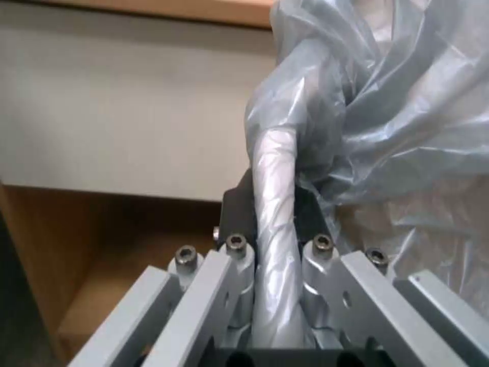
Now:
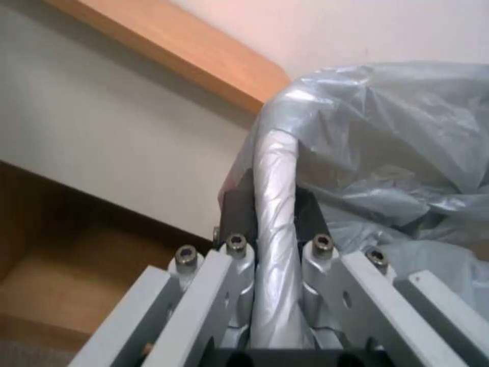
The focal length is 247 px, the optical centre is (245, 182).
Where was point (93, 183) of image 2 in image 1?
[112, 179]
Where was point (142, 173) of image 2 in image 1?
[154, 150]
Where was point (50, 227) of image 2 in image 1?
[107, 248]
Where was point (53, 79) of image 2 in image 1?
[47, 81]
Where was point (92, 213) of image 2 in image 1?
[142, 226]
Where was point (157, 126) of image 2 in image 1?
[155, 89]
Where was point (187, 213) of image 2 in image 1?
[211, 179]
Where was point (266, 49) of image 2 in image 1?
out of view
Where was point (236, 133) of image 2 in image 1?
[240, 61]
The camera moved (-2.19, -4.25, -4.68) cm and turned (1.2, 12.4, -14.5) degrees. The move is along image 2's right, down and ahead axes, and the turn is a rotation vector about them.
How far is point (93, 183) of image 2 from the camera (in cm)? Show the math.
Same point in image 1: (112, 179)
Lens distortion: small
Corrected for the turn = (112, 179) rotated by (-1.2, -12.4, 14.5) degrees = (39, 138)
Shift in x = 39 − 93 = -54 px
Pixels from centre = 39 − 245 = -206 px
Depth = (focal length × move right − pixels from centre × move ahead) / shift = (247 × (-2.19) − (-206) × (-4.68)) / (-54) = (-540.93 − 964.08) / (-54) = -1505.01 / (-54) = 27.9 cm
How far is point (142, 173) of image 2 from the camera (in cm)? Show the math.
Same point in image 1: (154, 150)
Lens distortion: small, but non-square pixels can throw off triangulation
Depth by eye ≈ 27.9 cm
